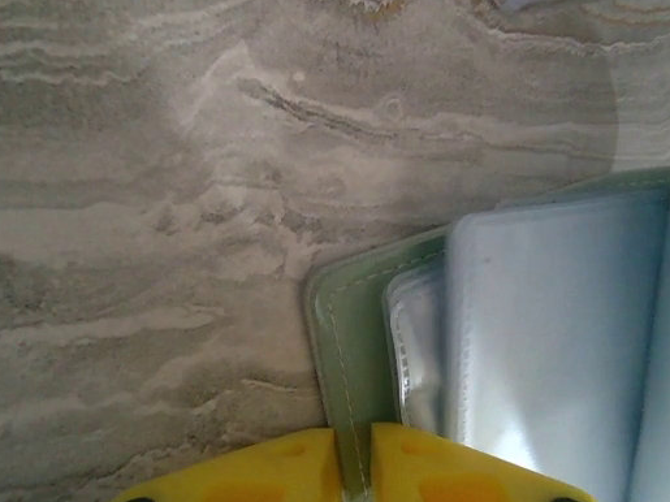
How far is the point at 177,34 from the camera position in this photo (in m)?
0.066

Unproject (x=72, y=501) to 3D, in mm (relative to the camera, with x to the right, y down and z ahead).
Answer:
(-37, 35, 72)

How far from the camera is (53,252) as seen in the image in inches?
2.54

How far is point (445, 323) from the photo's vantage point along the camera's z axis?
0.273ft

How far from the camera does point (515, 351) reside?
8.7 cm

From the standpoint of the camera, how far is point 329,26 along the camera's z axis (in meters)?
0.075

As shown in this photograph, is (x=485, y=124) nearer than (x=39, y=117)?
No

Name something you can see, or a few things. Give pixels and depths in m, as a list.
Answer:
- sage-green card holder (362, 333): 0.085 m

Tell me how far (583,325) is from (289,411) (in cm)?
5.5

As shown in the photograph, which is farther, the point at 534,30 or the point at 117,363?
the point at 534,30

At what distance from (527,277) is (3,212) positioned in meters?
0.076

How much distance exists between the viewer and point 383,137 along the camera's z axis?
3.29 inches

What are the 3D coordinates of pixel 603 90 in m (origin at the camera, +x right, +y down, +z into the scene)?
(0.056, -0.034, 0.106)

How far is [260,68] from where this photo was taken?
72 millimetres

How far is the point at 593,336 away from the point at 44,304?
0.091m

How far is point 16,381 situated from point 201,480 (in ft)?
0.088

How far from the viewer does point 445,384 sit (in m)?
0.086

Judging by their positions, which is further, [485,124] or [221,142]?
[485,124]
